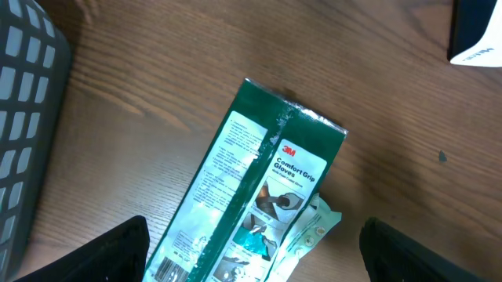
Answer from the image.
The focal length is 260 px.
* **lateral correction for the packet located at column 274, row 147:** right
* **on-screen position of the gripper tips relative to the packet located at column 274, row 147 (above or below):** below
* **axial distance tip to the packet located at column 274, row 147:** 19.4 centimeters
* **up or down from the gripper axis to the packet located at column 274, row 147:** down
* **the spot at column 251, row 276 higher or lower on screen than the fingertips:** lower
